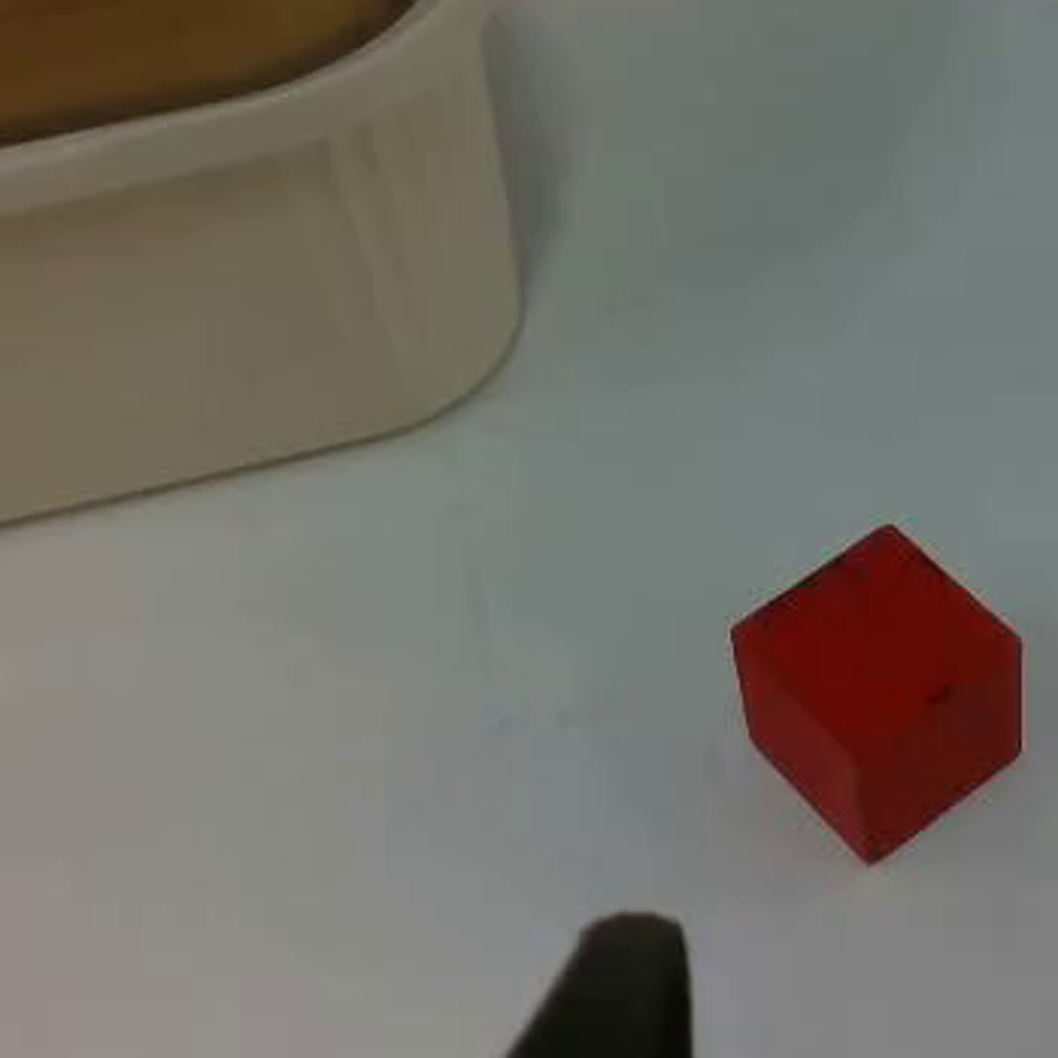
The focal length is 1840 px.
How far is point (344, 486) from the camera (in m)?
0.53
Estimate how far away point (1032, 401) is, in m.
0.53
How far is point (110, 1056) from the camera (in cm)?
42.2
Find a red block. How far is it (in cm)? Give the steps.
Position in the image: (874, 689)
Edge pixels: (803, 581), (966, 795)
Size in pixels = √((966 - 803)² + (795 - 581)²) = 269 px
Actual size ≈ 6.5 cm
Distance from the camera = focal length · actual size / size in pixels = 1840 · 6.5 / 269 = 44.5 cm
